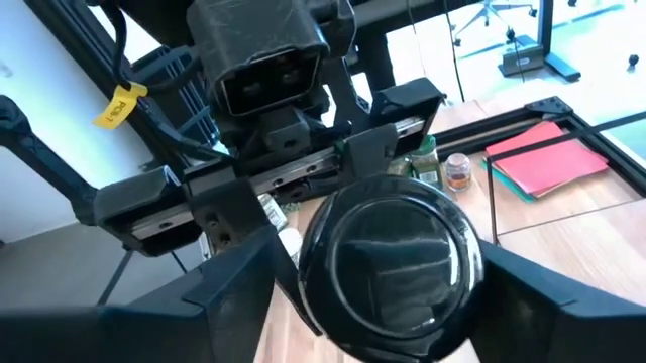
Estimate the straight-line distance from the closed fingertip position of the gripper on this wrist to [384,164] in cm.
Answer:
7.1

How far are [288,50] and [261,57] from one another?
1.0cm

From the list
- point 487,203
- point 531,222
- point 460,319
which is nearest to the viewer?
point 460,319

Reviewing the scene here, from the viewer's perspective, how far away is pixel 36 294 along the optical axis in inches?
79.57

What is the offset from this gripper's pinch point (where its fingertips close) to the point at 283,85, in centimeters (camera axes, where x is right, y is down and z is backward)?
(-3.1, -6.1, -3.4)

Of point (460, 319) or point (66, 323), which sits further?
point (460, 319)

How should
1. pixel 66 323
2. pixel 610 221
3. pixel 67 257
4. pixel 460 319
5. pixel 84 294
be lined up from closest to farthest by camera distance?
1. pixel 66 323
2. pixel 460 319
3. pixel 610 221
4. pixel 84 294
5. pixel 67 257

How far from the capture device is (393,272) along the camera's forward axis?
77 mm

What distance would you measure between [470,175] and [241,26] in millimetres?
535

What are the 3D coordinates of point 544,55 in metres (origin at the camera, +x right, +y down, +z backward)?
(1.425, -0.839, -2.136)

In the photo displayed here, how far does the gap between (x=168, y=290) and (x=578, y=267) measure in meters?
0.453

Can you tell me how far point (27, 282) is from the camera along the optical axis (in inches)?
85.11

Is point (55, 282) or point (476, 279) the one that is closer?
point (476, 279)

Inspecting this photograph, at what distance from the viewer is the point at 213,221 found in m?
0.149

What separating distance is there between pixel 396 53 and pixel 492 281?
108.2 centimetres

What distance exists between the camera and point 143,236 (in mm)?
158

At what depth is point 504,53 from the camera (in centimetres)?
225.6

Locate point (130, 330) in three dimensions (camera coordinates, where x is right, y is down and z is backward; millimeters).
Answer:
(-24, 18, -39)

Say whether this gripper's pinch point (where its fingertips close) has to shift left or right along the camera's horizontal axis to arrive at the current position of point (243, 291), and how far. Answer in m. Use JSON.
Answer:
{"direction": "left", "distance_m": 0.030}

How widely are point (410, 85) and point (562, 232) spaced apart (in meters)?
0.359

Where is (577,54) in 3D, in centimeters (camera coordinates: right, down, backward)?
(155.1, -79.7, -201.2)

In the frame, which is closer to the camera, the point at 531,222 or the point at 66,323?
the point at 66,323

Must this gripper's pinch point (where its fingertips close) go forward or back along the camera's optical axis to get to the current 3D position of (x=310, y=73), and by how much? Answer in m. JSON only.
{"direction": "forward", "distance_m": 0.034}

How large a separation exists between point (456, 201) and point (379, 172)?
1.441 feet

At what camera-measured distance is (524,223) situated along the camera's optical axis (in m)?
0.488

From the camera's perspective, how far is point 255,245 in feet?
0.286

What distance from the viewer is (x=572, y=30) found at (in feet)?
7.366
